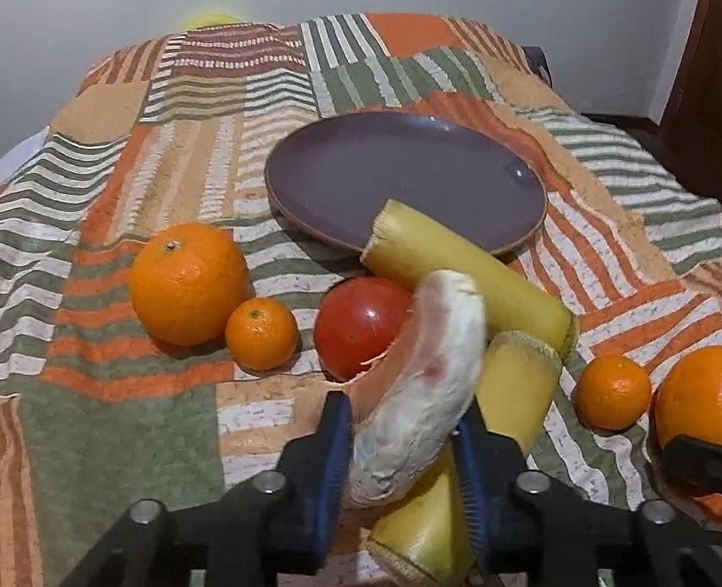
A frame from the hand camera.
Query: Is it more than 200 millimetres from the camera to point <233, 201>?
Result: yes
Query: Is it more than 71 millimetres from the camera to the striped patchwork cloth near <62, 401>?
Result: yes
Query: Is it more than 97 millimetres from the camera to point <227, 354>?
Result: yes
Query: Is it more than 700 millimetres from the camera to point <680, 120>?
Result: yes
Query: Is it more than 110 millimetres from the camera to point <282, 538>?
Result: no
Query: Is it more than 490 millimetres from the camera to point <698, 12>?
Result: yes
Query: More than 70 millimetres between the camera and point <661, 420>?
Result: yes
